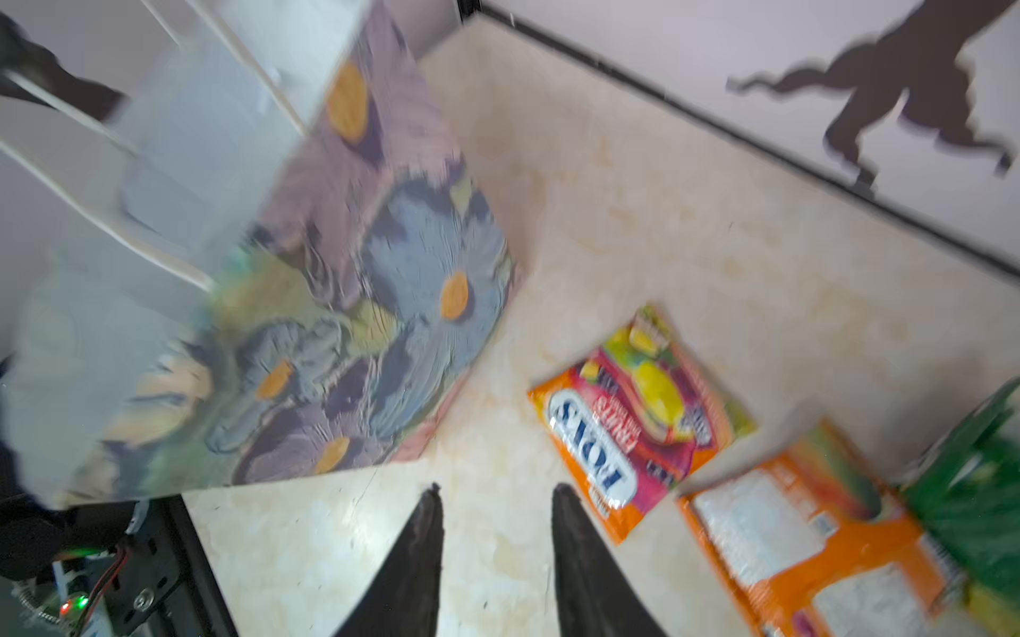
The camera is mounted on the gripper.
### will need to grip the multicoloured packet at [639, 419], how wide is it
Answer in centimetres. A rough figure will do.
15 cm

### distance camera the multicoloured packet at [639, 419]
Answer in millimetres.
311 mm

